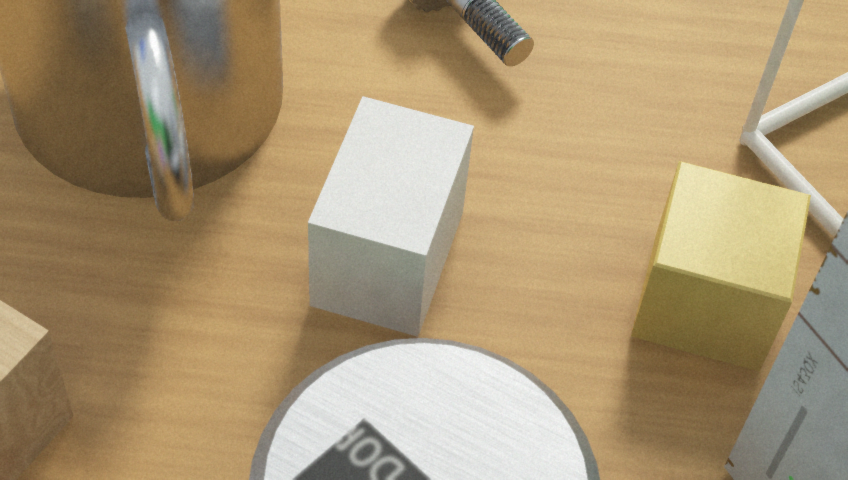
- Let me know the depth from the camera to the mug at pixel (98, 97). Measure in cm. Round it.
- 40 cm
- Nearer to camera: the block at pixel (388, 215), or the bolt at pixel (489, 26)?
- the block
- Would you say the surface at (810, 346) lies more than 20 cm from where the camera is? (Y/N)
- Y
